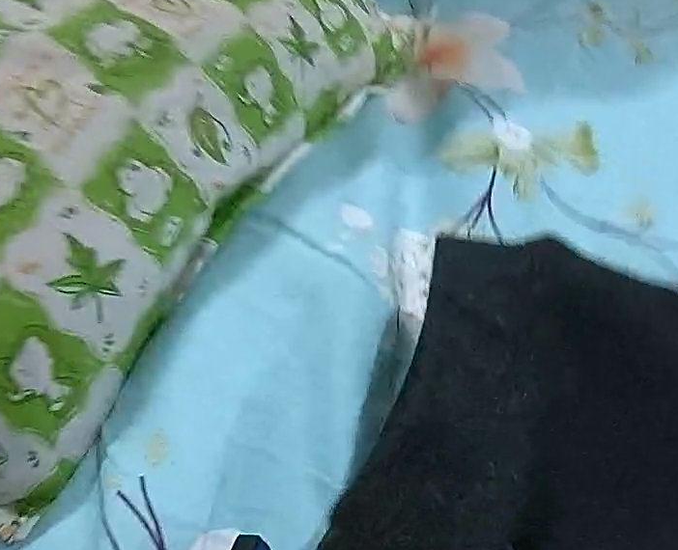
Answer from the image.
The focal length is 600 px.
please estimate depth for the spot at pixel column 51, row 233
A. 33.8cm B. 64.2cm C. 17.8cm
C
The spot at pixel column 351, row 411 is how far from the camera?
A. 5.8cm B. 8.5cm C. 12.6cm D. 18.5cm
D
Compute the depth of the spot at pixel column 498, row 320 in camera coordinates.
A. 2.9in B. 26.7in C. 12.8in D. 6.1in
D
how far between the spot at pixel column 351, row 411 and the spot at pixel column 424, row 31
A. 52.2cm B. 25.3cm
B
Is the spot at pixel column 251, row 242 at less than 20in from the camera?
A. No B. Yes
B
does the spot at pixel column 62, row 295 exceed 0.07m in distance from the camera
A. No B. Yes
B
